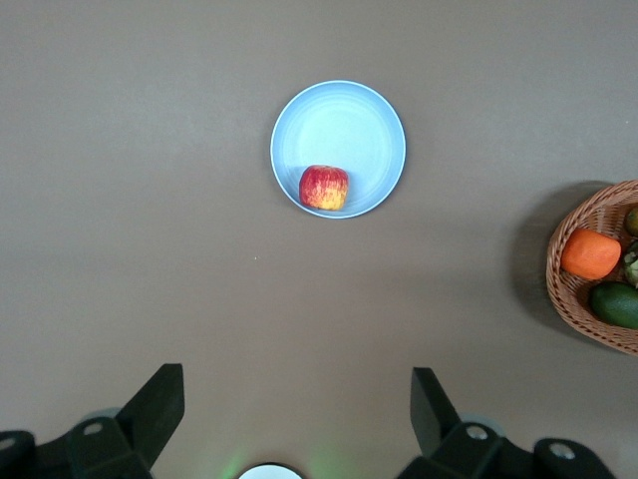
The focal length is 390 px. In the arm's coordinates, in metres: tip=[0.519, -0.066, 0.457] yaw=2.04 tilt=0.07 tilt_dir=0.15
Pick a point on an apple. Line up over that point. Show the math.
Apple: pixel (324, 184)
Going straight down, the gripper lands at: (322, 236)
Error right in the picture ≈ 0.007 m
Error up in the picture ≈ 0.084 m
Picture right, in the arm's axes = (cos(yaw), sin(yaw)) = (cos(2.04), sin(2.04)) = (-0.452, 0.892)
Picture up, in the arm's axes = (-sin(yaw), cos(yaw)) = (-0.892, -0.452)
Move = error right × picture right + error up × picture up = 0.007 × (-0.452, 0.892) + 0.084 × (-0.892, -0.452) = (-0.078, -0.032) m
Target = tip + move = (0.519, -0.066) + (-0.078, -0.032) = (0.441, -0.098) m
Distance to move = √((-0.078)² + (-0.032)²) = 0.084 m
Lined up to begin with (within 0.02 m)? 0.084 ≥ 0.02, so no
